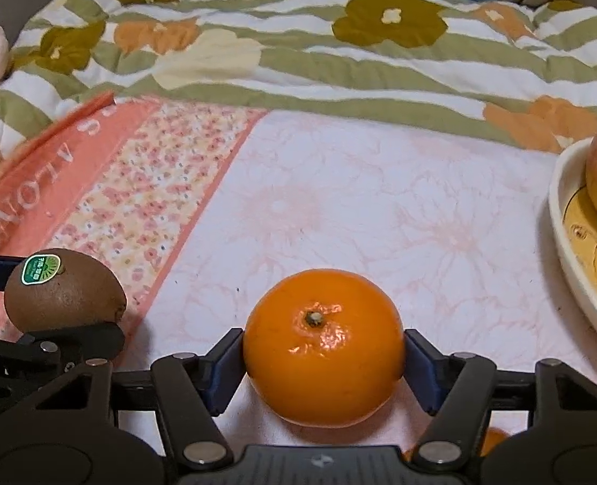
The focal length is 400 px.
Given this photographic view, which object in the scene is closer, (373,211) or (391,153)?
(373,211)

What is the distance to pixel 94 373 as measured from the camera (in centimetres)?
8.1

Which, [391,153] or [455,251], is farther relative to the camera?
[391,153]

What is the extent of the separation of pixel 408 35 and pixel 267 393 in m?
0.794

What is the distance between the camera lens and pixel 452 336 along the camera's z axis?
18.2 centimetres

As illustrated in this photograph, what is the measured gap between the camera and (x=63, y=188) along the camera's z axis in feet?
0.923

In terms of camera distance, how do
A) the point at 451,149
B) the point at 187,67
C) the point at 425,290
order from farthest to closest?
the point at 187,67
the point at 451,149
the point at 425,290

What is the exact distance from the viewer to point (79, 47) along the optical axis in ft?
2.641

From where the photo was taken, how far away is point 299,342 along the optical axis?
0.118 meters

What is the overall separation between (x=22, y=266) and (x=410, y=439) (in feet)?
0.631

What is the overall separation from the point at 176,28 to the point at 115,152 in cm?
73.1

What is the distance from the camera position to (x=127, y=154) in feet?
0.991

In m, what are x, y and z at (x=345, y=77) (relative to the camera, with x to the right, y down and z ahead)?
(0.081, -0.297, 0.674)

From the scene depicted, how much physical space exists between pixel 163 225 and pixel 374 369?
178 mm

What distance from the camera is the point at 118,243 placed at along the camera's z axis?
0.795 ft

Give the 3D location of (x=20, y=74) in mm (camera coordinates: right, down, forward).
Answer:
(-669, -397, 722)

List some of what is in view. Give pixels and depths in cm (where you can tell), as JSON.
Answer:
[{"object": "small orange fruit", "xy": [492, 441]}, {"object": "white oval dish", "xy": [576, 288], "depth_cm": 16.5}]

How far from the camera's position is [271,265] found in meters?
0.220
